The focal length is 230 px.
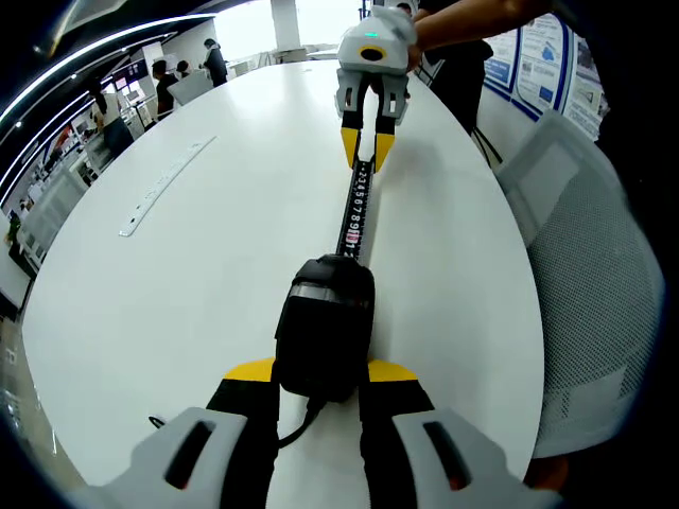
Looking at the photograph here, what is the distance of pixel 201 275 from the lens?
20.7 centimetres

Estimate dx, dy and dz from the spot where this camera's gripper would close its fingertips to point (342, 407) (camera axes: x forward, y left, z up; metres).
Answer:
(0.024, -0.005, -0.052)

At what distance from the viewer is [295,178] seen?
0.29m

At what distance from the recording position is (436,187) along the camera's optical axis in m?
0.27

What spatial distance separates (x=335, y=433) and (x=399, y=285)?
0.447 feet

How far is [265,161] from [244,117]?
0.29 metres

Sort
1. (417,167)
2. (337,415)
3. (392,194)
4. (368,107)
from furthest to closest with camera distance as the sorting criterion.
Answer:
(368,107), (417,167), (392,194), (337,415)

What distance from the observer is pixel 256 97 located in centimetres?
59.3

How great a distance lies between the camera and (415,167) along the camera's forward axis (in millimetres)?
298

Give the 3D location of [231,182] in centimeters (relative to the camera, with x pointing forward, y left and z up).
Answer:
(29.3, 14.5, 11.1)

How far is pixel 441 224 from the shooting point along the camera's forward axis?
23.4 centimetres

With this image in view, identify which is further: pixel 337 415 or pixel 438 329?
pixel 438 329

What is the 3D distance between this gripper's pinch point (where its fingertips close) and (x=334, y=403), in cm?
5.6

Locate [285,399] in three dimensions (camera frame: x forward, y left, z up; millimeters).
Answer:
(144, 34, -107)

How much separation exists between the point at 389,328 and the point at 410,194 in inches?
6.77

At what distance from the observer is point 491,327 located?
164 mm

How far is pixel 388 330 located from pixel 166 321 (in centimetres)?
21.6

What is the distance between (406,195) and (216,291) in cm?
24.2

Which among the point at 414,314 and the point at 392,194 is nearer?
the point at 414,314

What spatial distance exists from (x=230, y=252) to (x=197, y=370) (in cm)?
12.5

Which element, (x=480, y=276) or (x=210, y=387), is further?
(x=480, y=276)

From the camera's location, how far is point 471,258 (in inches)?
8.14

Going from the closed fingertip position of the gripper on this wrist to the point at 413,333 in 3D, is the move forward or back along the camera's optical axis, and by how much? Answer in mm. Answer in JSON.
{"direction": "forward", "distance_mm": 54}

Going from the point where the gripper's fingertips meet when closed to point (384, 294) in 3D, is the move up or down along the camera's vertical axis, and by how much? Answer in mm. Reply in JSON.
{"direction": "up", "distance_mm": 28}

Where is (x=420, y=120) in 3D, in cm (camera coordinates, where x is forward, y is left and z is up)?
(41.4, -20.8, 32.0)

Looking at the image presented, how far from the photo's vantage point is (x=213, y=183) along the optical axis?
0.30 m

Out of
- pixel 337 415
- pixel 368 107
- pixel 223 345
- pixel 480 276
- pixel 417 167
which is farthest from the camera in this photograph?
pixel 368 107
